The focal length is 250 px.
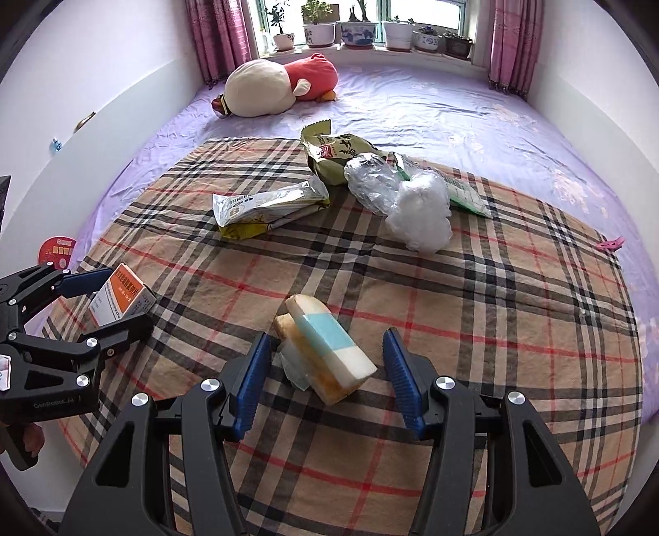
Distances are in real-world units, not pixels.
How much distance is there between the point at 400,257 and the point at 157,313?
16.6 cm

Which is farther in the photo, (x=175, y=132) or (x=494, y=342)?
(x=175, y=132)

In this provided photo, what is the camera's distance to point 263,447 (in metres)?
0.096

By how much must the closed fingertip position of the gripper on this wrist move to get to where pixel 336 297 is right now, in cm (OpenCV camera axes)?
(0.3, -2.2, 1.4)

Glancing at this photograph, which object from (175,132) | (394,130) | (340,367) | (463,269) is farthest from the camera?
(175,132)

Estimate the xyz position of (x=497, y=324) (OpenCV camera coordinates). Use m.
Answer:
(0.101, 0.032, 0.125)

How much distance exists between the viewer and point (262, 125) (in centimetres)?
82.2

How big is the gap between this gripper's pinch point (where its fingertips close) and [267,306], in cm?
4.2

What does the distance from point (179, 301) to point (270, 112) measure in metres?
0.976

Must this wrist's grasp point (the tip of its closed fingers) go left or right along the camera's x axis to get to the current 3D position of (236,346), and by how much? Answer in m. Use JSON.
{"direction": "left", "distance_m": 0.051}

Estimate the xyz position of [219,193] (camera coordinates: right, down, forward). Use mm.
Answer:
(-104, -74, 216)

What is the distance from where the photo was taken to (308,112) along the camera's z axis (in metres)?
0.855

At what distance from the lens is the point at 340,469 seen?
0.292 feet

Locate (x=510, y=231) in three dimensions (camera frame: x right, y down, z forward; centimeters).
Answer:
(15.1, -3.3, 17.0)

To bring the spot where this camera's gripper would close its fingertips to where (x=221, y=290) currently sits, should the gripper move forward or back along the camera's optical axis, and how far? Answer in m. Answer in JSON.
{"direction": "forward", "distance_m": 0.021}

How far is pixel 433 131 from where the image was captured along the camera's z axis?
736 millimetres

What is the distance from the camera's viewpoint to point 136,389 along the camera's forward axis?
0.359 feet

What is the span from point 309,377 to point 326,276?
64mm

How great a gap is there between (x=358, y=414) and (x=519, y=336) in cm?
10.6

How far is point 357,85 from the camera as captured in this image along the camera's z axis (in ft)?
3.304

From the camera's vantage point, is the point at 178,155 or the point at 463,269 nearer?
the point at 463,269

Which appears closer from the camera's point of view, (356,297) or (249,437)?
(249,437)

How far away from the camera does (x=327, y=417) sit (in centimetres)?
10.5

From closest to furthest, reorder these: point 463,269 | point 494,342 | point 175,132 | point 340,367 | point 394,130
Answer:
point 340,367 → point 494,342 → point 463,269 → point 394,130 → point 175,132

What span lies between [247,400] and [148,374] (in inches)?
3.58

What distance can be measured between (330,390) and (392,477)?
0.176 feet

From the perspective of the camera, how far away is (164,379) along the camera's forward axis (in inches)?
4.52
